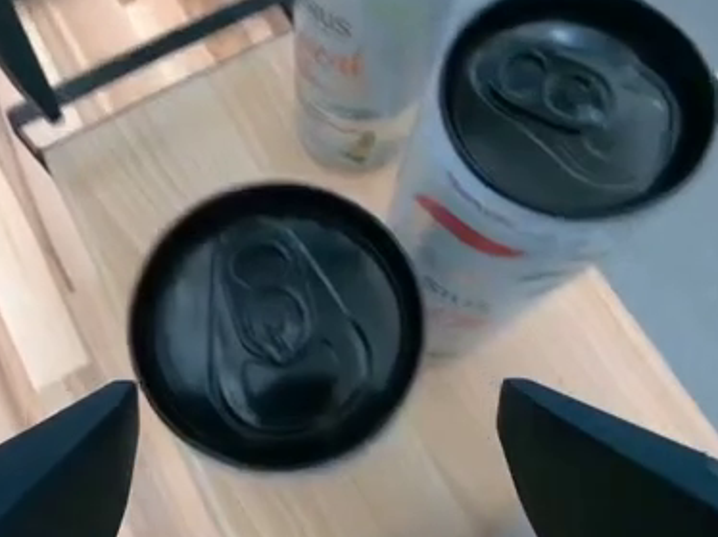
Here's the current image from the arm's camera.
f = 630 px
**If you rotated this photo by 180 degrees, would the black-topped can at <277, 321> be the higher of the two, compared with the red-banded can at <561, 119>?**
yes

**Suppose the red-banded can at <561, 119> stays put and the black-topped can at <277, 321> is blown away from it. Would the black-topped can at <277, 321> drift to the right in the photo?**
no

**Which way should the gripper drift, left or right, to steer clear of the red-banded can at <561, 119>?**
left

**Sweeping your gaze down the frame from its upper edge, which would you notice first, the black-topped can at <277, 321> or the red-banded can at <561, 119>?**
the red-banded can

